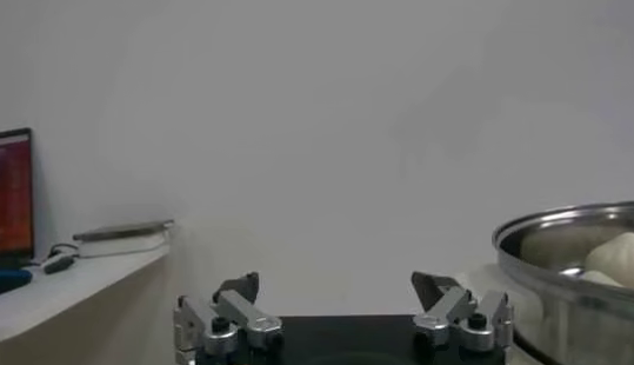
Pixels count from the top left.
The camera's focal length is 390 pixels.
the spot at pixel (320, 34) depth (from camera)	64.3 centimetres
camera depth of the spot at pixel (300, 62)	65.0 centimetres
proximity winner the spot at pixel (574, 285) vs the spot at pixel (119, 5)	The spot at pixel (574, 285)
